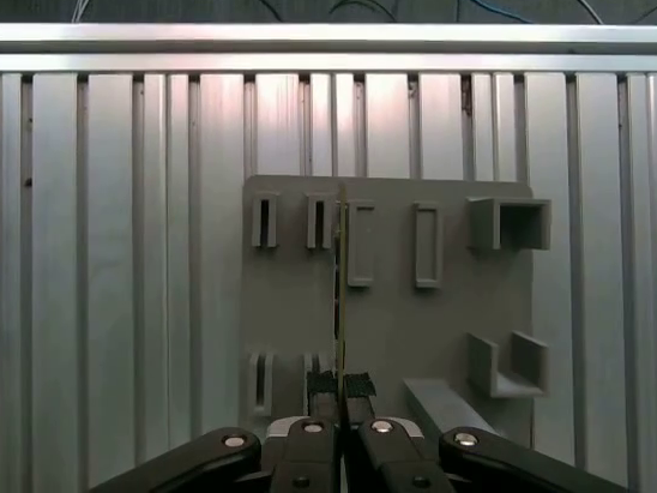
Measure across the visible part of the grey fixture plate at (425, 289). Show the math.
Actual span ≈ 20.6 cm
Edge pixels: (242, 299), (530, 314)
Span in the image = √((530 − 242)² + (314 − 299)²) = 288 px
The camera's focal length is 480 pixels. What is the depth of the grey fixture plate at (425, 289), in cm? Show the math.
Depth = focal length × actual span / span in the image = 480 × 20.6 / 288 = 34.3 cm
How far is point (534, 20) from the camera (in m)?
1.24
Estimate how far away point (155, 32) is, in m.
0.34
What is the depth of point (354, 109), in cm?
34.7
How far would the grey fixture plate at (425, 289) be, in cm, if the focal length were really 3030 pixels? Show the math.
Depth = focal length × actual span / span in the image = 3030 × 20.6 / 288 = 216.7 cm
